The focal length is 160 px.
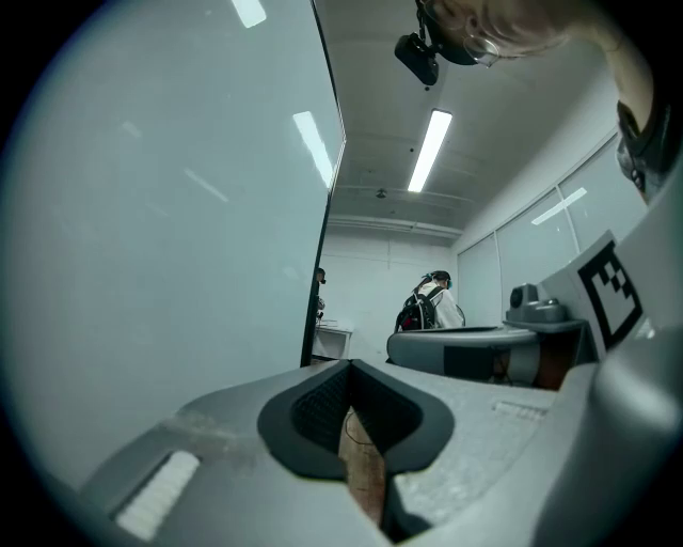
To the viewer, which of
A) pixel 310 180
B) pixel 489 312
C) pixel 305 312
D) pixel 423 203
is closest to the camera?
pixel 310 180

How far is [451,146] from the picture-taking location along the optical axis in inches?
57.31

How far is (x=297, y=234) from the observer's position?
28.2 cm

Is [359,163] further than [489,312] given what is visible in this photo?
Yes

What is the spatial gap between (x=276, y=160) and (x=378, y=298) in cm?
251.9

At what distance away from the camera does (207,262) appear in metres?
0.124

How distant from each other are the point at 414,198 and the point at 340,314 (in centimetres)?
227.3

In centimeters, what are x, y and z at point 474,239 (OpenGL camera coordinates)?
(190.0, 50.7, -194.5)

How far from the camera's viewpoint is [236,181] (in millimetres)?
138

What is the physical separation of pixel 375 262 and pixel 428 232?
1063 millimetres

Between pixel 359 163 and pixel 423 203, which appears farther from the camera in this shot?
pixel 423 203

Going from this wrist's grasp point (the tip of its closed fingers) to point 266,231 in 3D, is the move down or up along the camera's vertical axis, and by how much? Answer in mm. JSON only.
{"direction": "up", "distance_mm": 112}

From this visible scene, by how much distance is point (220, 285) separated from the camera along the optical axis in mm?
141

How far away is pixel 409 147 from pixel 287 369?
2447 mm

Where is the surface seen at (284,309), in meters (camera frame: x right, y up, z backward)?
(-0.103, -0.060, -0.266)

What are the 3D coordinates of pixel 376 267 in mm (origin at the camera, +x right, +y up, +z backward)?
(542, 116, -2660)

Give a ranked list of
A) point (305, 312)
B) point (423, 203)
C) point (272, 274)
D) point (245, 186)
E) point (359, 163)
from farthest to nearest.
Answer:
point (423, 203) > point (359, 163) > point (305, 312) > point (272, 274) > point (245, 186)

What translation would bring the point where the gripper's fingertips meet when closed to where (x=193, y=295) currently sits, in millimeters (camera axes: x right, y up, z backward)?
(-141, 35, -2)

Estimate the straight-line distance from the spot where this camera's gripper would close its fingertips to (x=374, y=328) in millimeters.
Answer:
2545

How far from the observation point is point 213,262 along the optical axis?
0.130m

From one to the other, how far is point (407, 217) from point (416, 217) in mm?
169

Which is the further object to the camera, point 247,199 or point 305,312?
point 305,312

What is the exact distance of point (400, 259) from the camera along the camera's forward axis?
2642 millimetres

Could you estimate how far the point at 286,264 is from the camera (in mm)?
260

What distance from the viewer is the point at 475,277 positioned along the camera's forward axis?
1925 mm

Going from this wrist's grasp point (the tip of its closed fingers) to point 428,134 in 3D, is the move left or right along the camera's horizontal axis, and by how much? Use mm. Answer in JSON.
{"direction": "right", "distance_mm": 761}

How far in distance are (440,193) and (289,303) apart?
2814 mm
